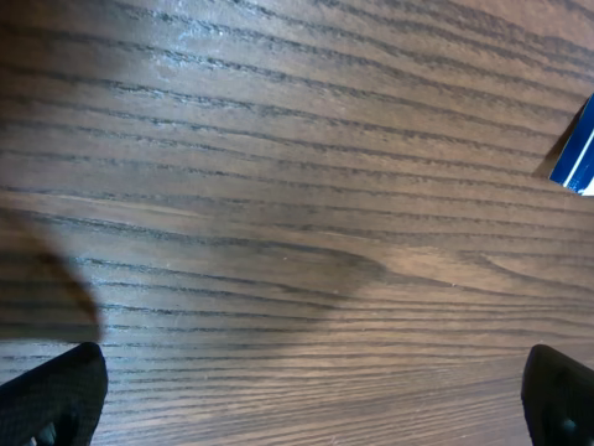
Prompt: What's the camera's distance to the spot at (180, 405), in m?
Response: Roughly 0.122 m

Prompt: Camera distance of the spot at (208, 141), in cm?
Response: Roughly 9.2 cm

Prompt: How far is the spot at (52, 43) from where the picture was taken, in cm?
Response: Roughly 7.2 cm

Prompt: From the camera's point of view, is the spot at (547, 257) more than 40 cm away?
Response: No

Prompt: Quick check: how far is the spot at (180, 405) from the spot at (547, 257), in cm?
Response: Roughly 16.8 cm

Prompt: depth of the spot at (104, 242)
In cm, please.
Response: Roughly 9.1 cm

